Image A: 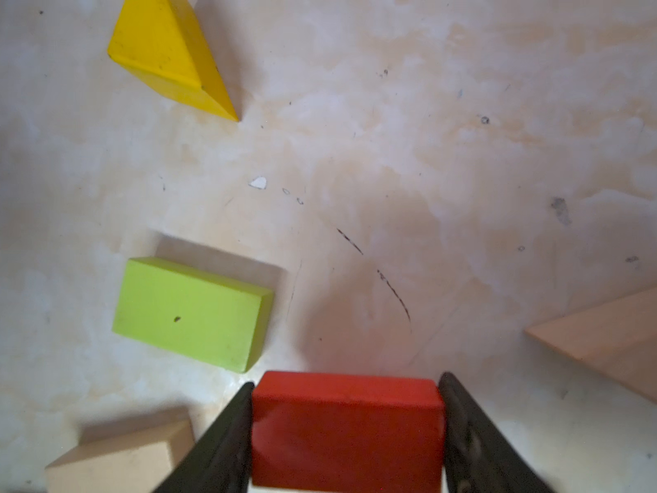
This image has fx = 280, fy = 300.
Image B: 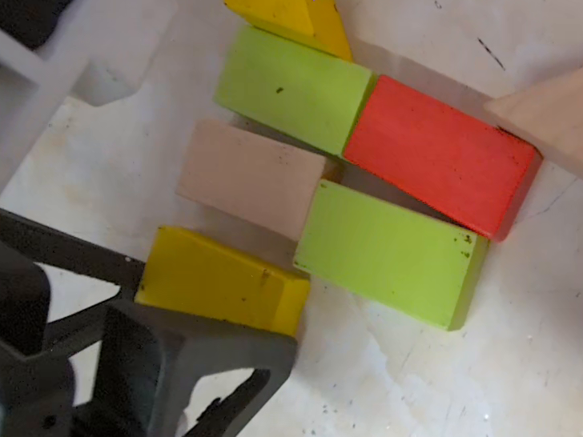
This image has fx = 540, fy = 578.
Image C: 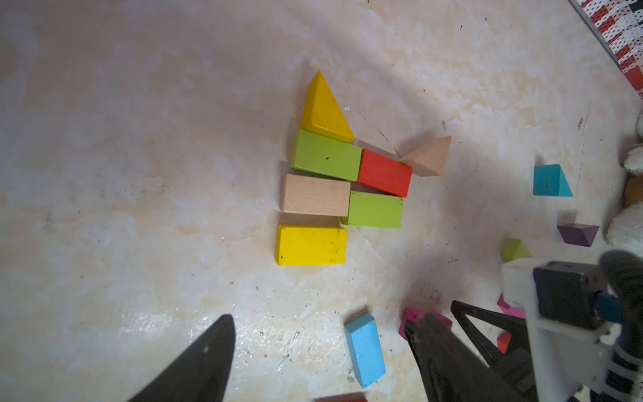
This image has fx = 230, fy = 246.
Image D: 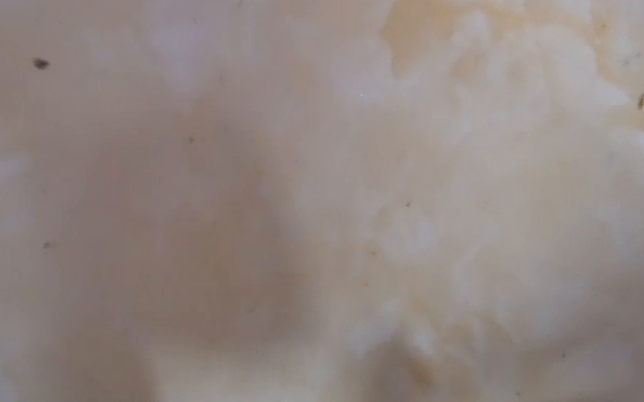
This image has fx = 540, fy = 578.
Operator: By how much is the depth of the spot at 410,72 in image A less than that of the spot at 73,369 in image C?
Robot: 0.034 m
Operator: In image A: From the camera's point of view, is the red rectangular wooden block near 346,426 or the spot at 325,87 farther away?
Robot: The spot at 325,87
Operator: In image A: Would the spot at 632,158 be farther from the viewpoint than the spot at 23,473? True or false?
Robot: False
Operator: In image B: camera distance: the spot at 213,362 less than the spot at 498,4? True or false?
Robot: True
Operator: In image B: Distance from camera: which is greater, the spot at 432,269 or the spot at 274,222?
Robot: The spot at 274,222
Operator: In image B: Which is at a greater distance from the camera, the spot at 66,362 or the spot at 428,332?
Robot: The spot at 428,332
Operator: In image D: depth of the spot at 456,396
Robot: 0.135 m
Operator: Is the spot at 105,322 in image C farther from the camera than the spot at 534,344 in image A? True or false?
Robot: True
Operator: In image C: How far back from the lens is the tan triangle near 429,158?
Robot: 0.221 m
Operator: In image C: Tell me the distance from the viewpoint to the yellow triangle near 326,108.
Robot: 0.180 m
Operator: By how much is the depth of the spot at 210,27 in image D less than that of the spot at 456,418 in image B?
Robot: 0.061 m
